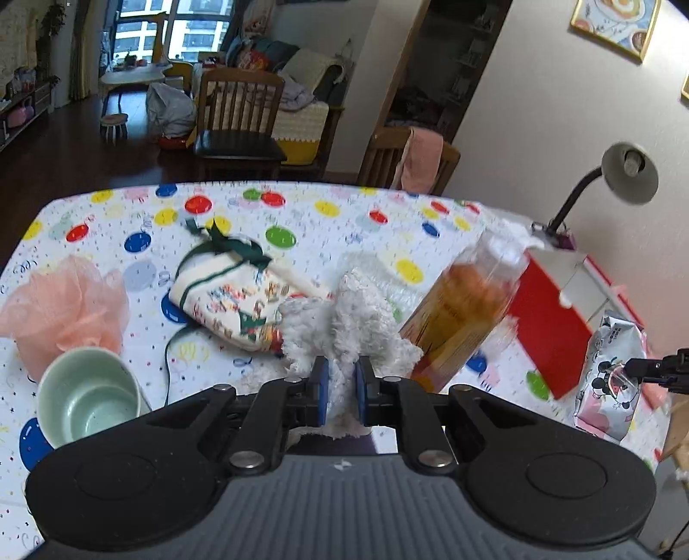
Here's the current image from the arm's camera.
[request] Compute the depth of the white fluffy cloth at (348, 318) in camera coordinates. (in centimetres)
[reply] Roughly 14.9cm.
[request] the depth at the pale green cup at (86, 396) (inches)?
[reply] I'd estimate 7.5in.
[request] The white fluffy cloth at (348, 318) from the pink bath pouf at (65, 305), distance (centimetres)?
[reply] Estimated: 22.1cm.
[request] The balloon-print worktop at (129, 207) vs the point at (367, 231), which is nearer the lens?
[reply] The closer one is the balloon-print worktop at (129, 207).
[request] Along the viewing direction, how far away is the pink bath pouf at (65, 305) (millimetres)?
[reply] It's about 183mm away.
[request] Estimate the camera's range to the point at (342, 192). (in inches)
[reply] That's 23.5in.
